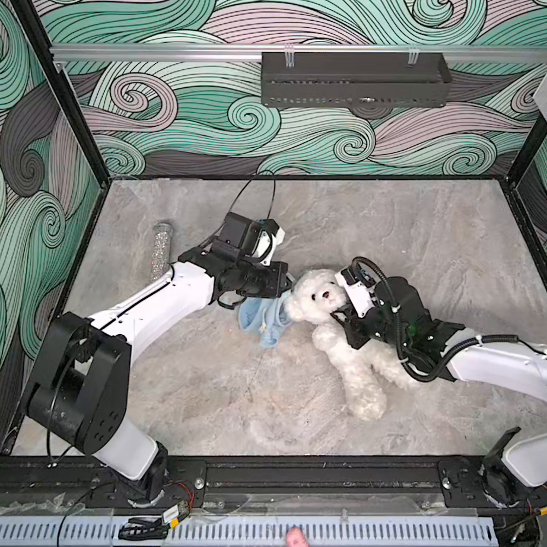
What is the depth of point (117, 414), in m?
0.477
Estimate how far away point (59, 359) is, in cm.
45.2
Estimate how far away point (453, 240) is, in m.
1.095
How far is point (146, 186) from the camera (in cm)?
121.5
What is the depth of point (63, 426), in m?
0.443
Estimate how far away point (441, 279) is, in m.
1.019
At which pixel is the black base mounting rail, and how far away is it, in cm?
(455, 480), 74.5 cm
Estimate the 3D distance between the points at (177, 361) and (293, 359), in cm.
24.2
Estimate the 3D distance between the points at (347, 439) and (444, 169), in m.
0.801
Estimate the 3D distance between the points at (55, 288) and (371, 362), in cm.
75.5
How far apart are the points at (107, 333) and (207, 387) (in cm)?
45.1
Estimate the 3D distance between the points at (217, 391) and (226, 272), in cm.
34.7
